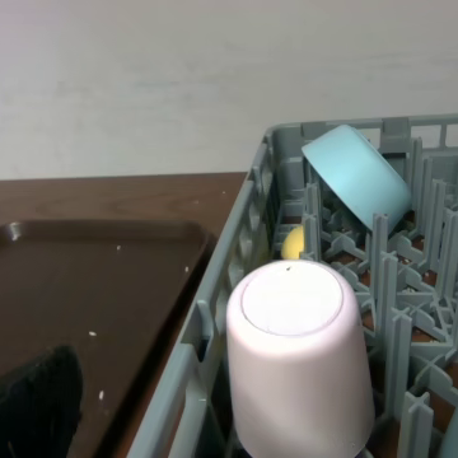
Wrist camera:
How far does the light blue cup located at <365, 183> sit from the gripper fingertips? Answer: 10.7 in
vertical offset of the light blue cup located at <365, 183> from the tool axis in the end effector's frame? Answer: down by 1.5 in
